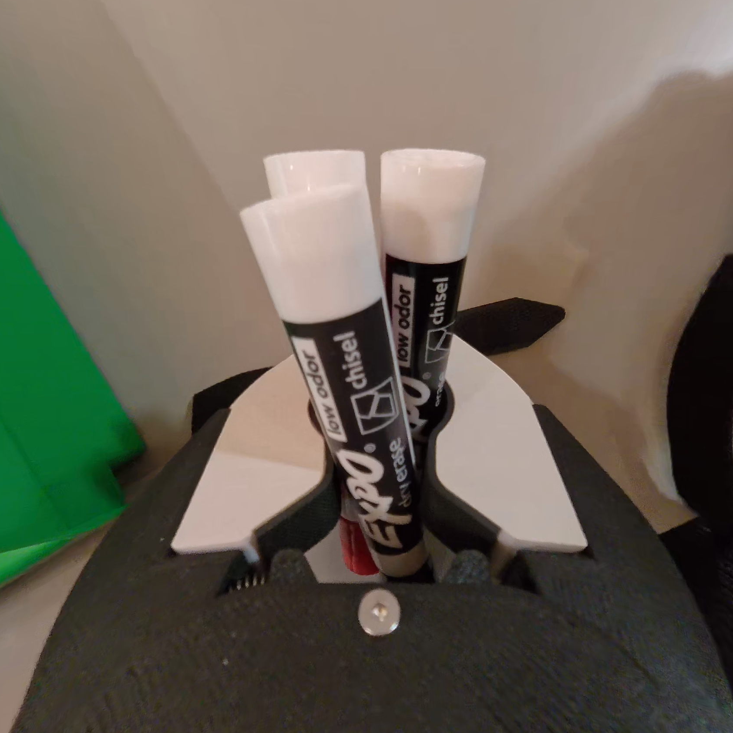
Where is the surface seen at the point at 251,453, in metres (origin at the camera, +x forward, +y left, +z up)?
(0.082, 0.026, -0.020)

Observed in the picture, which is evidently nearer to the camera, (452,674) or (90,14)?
(452,674)

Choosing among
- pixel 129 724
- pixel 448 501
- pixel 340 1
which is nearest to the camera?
pixel 129 724

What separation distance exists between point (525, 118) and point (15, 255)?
0.209 m

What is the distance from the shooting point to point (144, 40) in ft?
0.501

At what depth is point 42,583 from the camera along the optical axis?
0.508ft

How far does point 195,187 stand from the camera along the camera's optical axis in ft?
0.497

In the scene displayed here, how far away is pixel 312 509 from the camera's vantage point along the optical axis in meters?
0.070

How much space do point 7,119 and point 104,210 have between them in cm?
5.4

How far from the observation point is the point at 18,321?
0.421ft

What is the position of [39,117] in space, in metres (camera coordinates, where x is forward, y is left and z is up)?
(0.156, 0.134, 0.102)

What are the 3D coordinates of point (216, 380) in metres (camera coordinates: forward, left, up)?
(0.151, 0.061, -0.006)

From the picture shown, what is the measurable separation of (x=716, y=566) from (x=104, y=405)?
293 mm

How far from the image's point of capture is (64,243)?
0.509 ft

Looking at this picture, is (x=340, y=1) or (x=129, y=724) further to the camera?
(x=340, y=1)

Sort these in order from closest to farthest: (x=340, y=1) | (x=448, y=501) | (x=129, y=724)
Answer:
(x=129, y=724), (x=448, y=501), (x=340, y=1)

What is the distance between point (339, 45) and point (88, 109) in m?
0.107

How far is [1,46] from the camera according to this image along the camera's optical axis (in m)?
0.157

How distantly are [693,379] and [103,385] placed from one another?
0.238 m

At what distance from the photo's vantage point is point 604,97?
0.139m

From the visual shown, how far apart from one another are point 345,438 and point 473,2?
0.184m

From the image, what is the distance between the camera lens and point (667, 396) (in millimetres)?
136

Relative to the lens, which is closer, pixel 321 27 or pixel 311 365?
pixel 311 365
